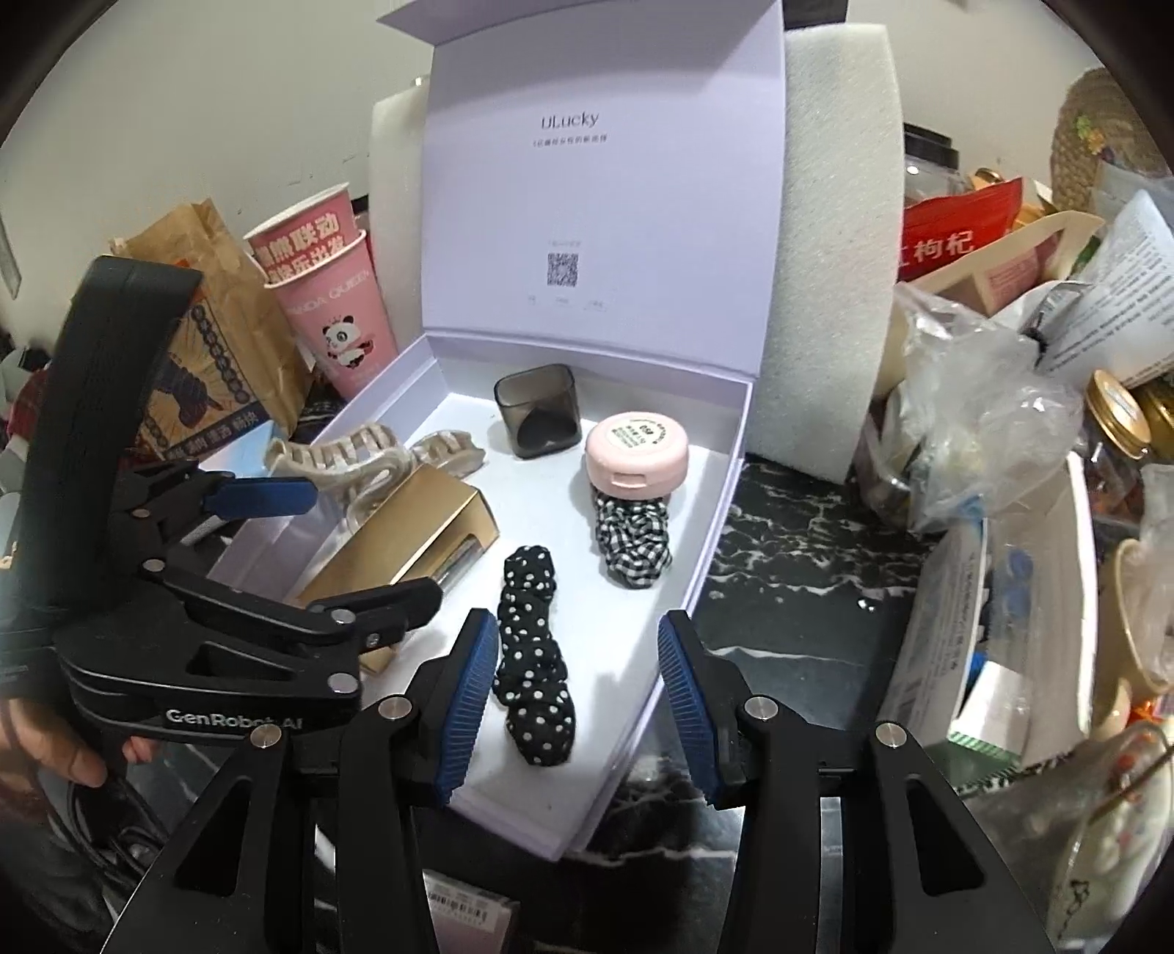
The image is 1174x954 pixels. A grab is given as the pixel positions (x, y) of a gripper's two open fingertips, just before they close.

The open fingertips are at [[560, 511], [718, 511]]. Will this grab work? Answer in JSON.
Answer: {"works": false, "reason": "blocked"}

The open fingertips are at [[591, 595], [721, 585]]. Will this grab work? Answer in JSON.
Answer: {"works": false, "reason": "slips"}

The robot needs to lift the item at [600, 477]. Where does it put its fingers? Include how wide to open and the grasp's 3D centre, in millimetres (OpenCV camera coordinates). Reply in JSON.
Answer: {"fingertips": [[575, 497], [700, 491]], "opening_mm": 63, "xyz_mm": [29, -3, 224]}

